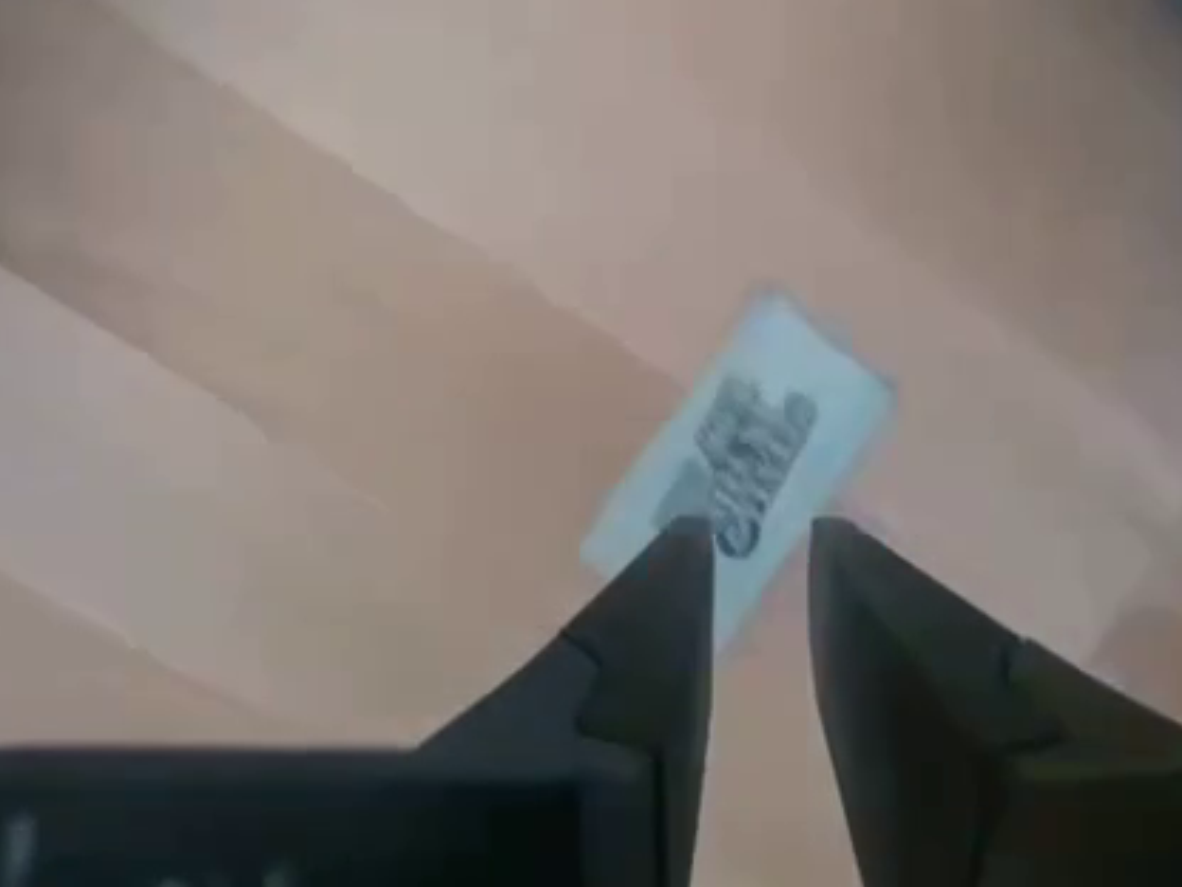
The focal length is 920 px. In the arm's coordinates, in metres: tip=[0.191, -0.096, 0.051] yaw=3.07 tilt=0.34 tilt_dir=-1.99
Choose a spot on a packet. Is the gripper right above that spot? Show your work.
Packet: pixel (734, 436)
Going straight down, the gripper lands at: (678, 494)
Error right in the image ≈ 0.011 m
Error up in the image ≈ 0.012 m
Image right, in the arm's axes = (cos(yaw), sin(yaw)) = (cos(3.07), sin(3.07)) = (-0.997, 0.072)
Image up, in the arm's axes = (-sin(yaw), cos(yaw)) = (-0.072, -0.997)
Move = error right · image right + error up · image up = 0.011 · (-0.997, 0.072) + 0.012 · (-0.072, -0.997) = (-0.012, -0.011) m
Target = tip + move = (0.191, -0.096) + (-0.012, -0.011) = (0.179, -0.107) m
Length of the move = √((-0.012)² + (-0.011)²) = 0.016 m
Lined up (within 0.02 m)? 0.016 < 0.02, so yes
